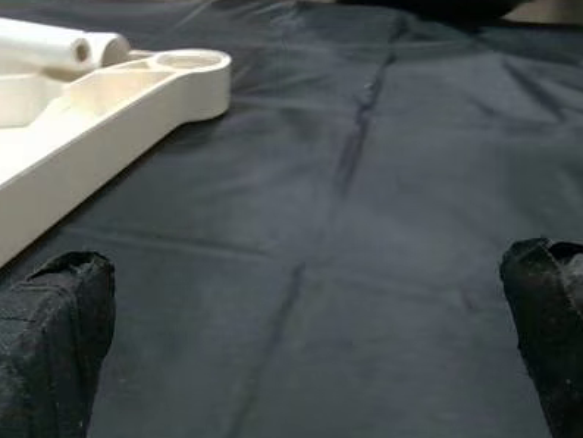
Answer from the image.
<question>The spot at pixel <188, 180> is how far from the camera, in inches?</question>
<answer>The depth is 12 inches.</answer>
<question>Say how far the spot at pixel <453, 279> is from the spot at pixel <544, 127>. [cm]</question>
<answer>approx 19 centimeters</answer>
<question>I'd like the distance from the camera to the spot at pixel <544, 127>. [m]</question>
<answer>The camera is 0.39 meters from the spot at pixel <544, 127>.</answer>
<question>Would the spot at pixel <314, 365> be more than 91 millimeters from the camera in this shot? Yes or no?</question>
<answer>Yes</answer>
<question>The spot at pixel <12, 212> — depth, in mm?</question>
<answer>The depth is 235 millimeters.</answer>
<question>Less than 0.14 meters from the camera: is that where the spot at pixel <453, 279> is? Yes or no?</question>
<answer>No</answer>
